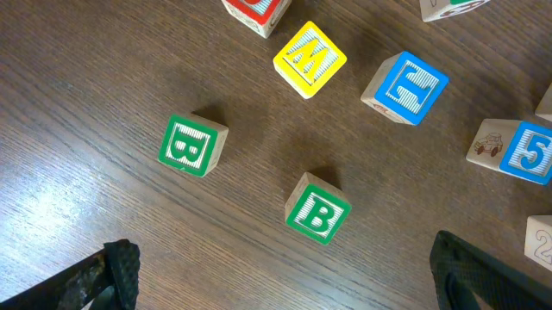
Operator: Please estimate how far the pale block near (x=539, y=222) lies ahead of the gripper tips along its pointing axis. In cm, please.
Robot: About 7.6 centimeters.
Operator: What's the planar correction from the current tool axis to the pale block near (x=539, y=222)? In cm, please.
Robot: Right: 17.6 centimeters and down: 4.9 centimeters.
